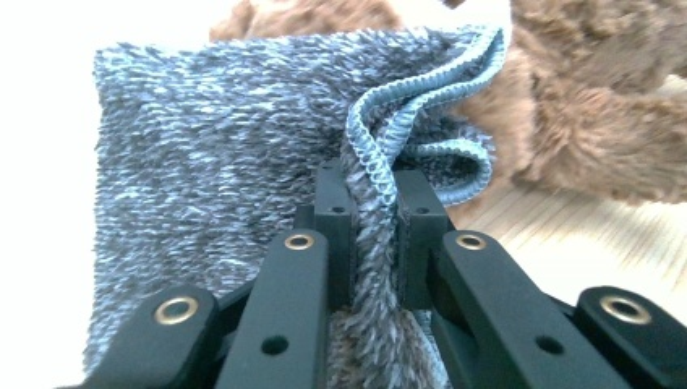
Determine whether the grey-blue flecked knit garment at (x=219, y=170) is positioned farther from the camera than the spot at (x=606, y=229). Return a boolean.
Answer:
False
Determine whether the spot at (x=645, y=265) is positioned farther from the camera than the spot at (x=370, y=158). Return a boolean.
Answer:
True
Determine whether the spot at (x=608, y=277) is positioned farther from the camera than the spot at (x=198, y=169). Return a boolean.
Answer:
True
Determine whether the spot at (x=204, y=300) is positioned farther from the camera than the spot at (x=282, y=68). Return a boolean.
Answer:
False
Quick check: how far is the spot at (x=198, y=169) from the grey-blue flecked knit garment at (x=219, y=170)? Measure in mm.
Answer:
8 millimetres.
